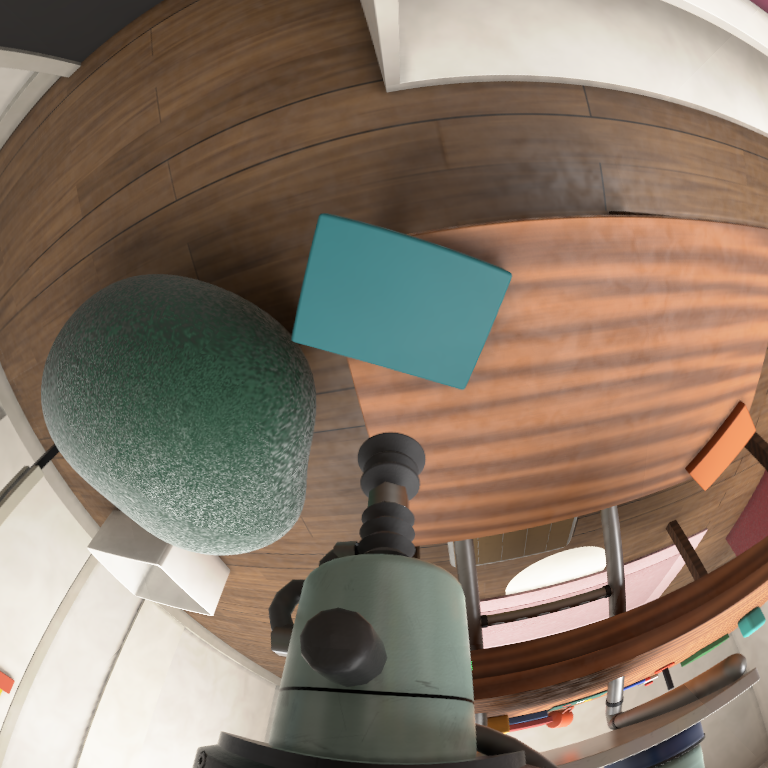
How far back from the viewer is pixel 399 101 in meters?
0.639

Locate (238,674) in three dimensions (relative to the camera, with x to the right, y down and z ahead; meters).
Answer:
(-1.594, 3.183, 2.502)

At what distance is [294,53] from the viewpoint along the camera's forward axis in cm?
56.6

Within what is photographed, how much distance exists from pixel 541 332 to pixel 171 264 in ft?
3.330

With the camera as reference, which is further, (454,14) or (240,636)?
(240,636)

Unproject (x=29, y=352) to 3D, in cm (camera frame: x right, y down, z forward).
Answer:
(-177.8, -15.8, 102.5)

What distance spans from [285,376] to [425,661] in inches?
23.98

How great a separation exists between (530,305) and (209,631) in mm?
3683

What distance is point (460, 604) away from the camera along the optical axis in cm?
6.1

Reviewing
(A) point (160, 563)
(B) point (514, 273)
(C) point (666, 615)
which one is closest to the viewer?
(B) point (514, 273)

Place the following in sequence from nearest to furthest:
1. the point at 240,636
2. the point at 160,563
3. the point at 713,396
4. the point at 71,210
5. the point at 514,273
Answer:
the point at 514,273, the point at 713,396, the point at 71,210, the point at 160,563, the point at 240,636

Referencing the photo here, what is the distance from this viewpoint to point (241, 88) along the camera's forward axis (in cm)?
61.1

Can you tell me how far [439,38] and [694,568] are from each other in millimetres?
2381

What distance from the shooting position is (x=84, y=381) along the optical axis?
1.525 feet

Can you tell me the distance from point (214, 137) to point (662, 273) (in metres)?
1.050

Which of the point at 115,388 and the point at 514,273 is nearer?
the point at 514,273

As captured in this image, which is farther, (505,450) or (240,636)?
(240,636)

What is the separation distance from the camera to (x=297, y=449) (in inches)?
27.01

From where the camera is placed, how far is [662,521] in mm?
1328

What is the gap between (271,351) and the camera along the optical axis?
0.608 m

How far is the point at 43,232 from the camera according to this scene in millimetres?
765

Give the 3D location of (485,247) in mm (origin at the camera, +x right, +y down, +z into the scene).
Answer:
(108, -145, 329)

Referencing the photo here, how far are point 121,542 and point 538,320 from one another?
200.0cm
